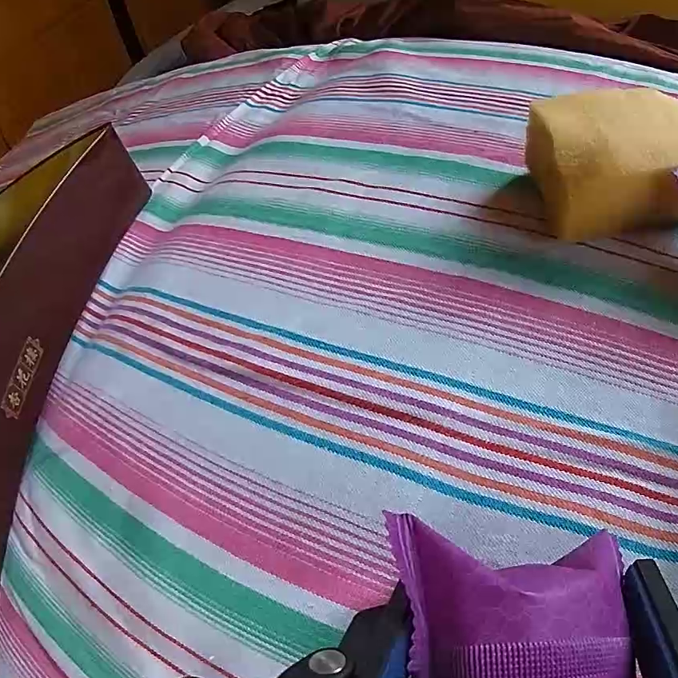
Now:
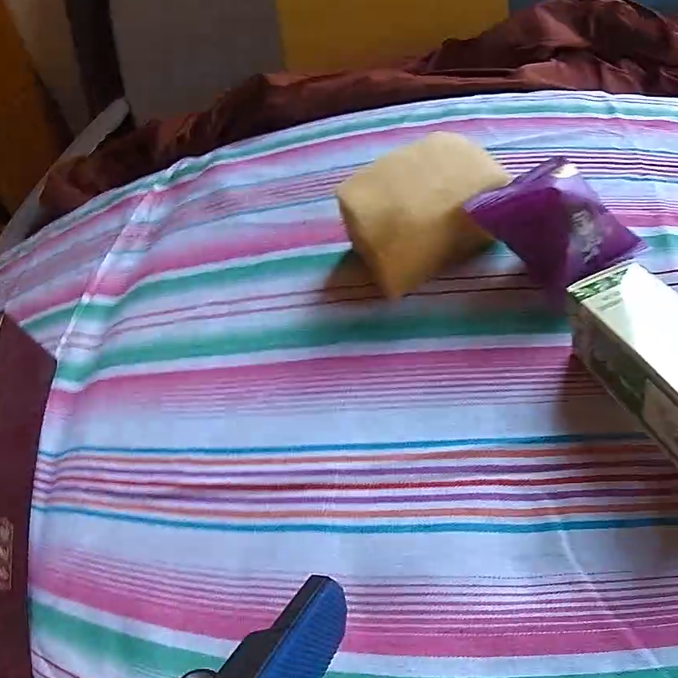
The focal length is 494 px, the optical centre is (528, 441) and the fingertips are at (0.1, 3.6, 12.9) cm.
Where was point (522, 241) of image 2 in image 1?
out of view
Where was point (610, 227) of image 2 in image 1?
out of view
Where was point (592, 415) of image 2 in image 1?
out of view
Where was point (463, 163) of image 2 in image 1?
out of view
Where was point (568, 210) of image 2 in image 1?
out of view
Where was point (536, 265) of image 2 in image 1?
out of view
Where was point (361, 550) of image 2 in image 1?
[450, 517]
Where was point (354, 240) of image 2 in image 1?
[535, 166]
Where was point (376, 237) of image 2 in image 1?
[571, 168]
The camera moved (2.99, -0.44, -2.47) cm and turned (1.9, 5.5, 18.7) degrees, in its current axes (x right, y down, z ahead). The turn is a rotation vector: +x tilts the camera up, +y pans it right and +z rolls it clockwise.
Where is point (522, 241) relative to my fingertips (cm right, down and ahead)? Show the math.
Match in image 1: out of view, so can't triangulate
Estimated depth ≈ 18.2 cm
Right of the camera ≈ -0.2 cm
Down from the camera ≈ -7.8 cm
Offset = (right, down, depth) − fingertips = (-0.2, -7.8, 18.2) − (0.1, 3.6, 12.9) = (-0.3, -11.4, 5.3) cm
Between the fingers? no
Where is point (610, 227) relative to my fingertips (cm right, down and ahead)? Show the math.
Match in image 1: out of view, so can't triangulate
Estimated depth ≈ 17.9 cm
Right of the camera ≈ 3.2 cm
Down from the camera ≈ -8.4 cm
Offset = (right, down, depth) − fingertips = (3.2, -8.4, 17.9) − (0.1, 3.6, 12.9) = (3.1, -12.0, 5.0) cm
Between the fingers? no
